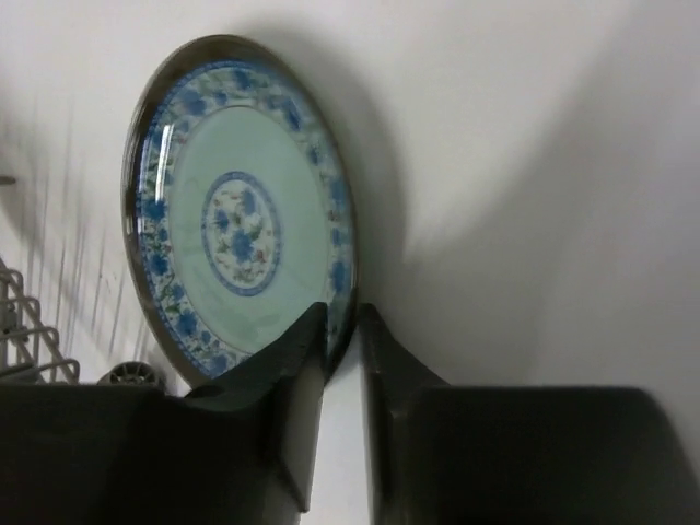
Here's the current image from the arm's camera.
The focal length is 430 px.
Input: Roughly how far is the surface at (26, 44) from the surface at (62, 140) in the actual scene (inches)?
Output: Somewhere around 3.3 inches.
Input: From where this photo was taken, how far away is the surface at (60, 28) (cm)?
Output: 27.1 centimeters from the camera.
